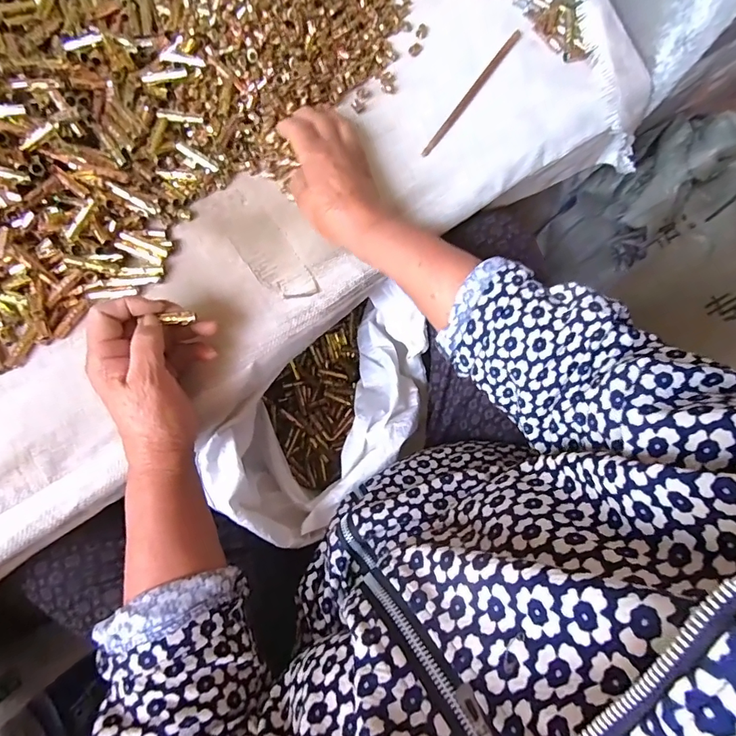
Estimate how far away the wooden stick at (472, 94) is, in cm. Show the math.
Endpoints: (520, 31), (423, 157)
Physical size ≈ 15.7 cm
Size in the image = √((520 − 423)² + (157 − 31)²) = 159 px
Focal length ≈ 430 px
Depth = focal length × physical size / size in the image = 430 × 15.7 / 159 = 42.5 cm
